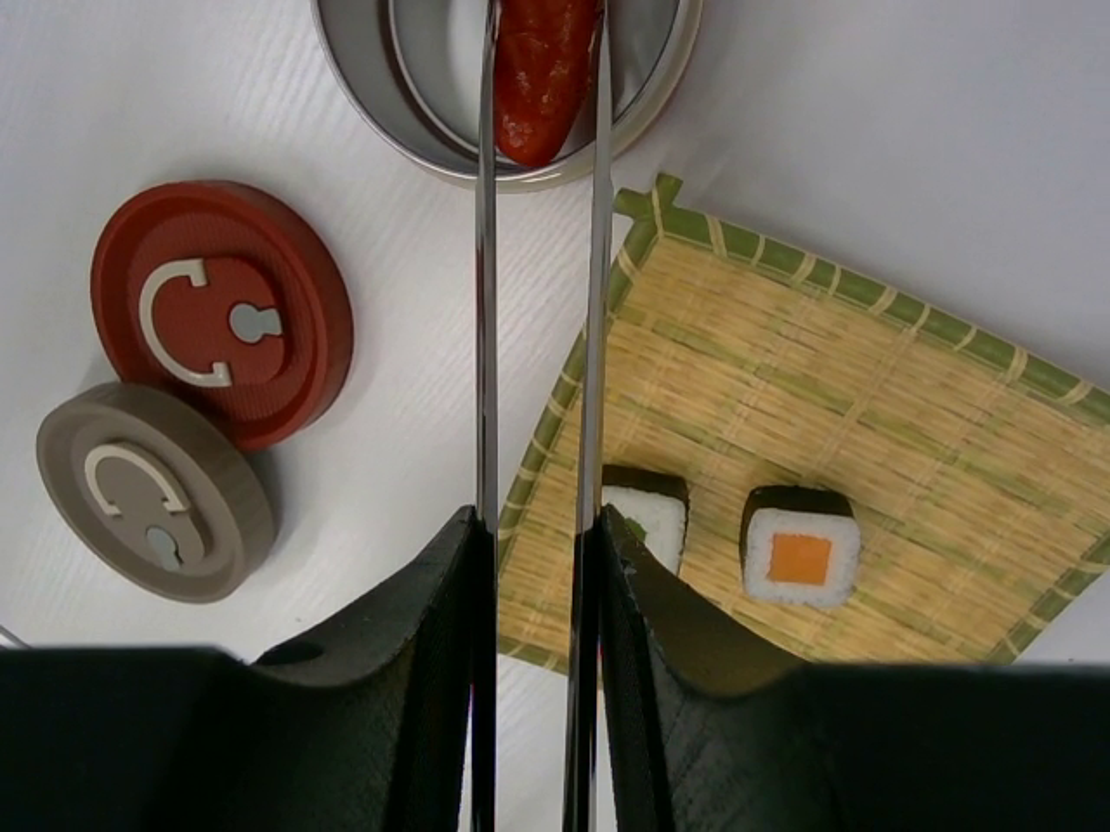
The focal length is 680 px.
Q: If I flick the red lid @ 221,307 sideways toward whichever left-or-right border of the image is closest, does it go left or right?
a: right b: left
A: b
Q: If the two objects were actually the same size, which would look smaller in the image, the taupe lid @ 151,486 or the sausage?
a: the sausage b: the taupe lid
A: b
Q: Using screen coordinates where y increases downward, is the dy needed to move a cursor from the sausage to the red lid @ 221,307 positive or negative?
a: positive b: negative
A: a
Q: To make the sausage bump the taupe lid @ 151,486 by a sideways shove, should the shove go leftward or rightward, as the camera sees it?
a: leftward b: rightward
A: a
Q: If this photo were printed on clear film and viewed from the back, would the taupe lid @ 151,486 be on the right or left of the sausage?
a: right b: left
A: a
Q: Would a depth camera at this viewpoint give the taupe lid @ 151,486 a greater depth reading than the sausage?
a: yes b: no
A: a
